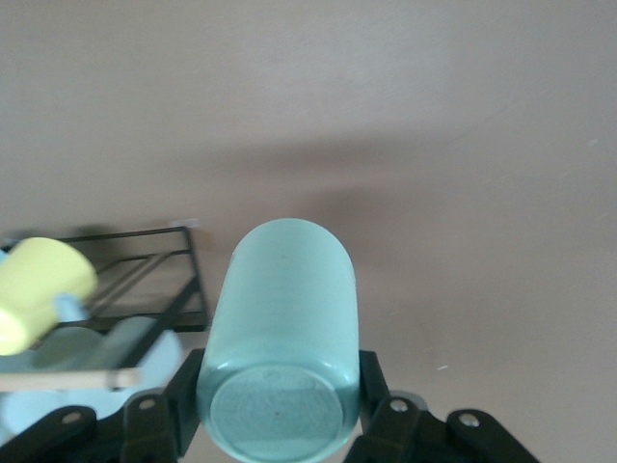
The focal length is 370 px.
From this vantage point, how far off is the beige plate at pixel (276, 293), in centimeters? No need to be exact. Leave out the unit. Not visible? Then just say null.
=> null
